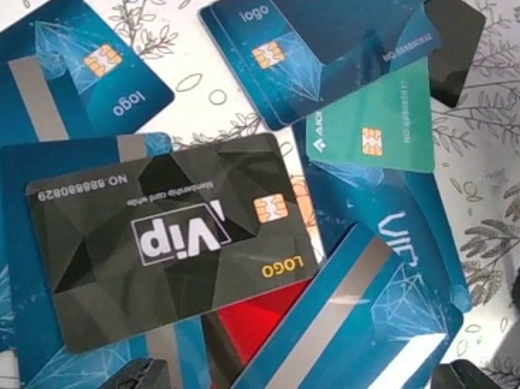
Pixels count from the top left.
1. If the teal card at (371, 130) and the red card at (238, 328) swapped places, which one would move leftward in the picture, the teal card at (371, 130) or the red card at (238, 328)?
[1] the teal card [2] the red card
[1]
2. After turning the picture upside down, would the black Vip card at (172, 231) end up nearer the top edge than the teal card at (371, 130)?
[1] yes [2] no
[1]
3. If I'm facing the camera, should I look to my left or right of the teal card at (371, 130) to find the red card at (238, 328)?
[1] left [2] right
[2]
